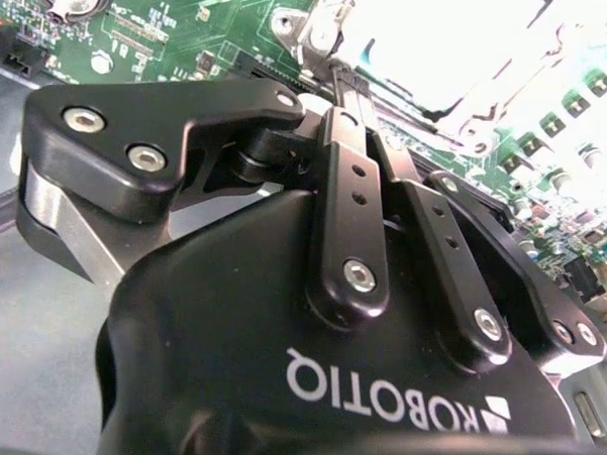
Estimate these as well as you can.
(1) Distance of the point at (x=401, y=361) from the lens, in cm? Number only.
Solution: 7.5
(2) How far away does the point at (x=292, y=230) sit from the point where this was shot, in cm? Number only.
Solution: 8.9
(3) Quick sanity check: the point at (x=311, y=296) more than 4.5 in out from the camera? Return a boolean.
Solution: false
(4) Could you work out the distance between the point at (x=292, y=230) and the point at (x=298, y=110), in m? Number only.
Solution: 0.050
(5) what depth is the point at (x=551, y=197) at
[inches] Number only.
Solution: 7.3
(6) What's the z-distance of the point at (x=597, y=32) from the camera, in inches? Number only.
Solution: 5.2
